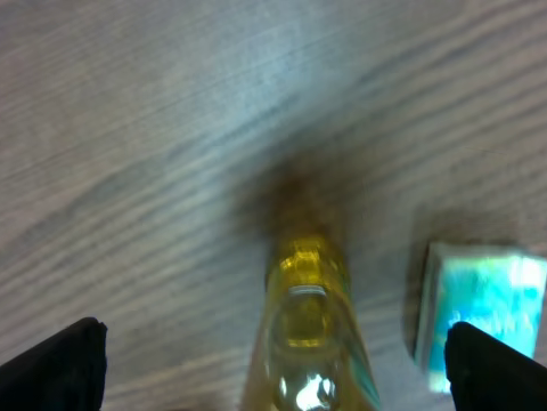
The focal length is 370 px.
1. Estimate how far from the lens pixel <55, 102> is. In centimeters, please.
19.9
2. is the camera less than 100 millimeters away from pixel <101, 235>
No
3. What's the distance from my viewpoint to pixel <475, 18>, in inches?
6.8
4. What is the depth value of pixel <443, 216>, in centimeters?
19.3
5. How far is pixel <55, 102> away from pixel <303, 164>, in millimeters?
137
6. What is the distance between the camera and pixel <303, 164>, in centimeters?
19.4
